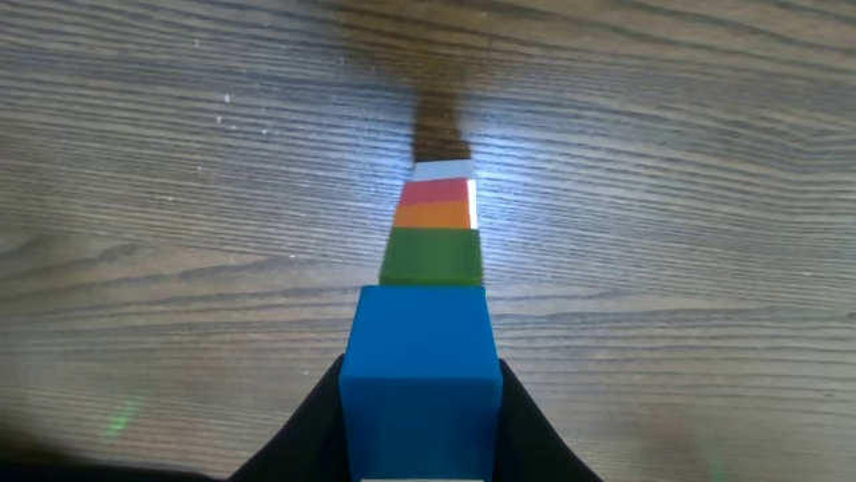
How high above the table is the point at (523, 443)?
It's 15.0 cm up.

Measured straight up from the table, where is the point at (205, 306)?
Its height is 0.0 cm.

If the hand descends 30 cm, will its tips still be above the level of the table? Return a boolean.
False.

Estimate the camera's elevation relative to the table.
The camera is at 19.3 cm.

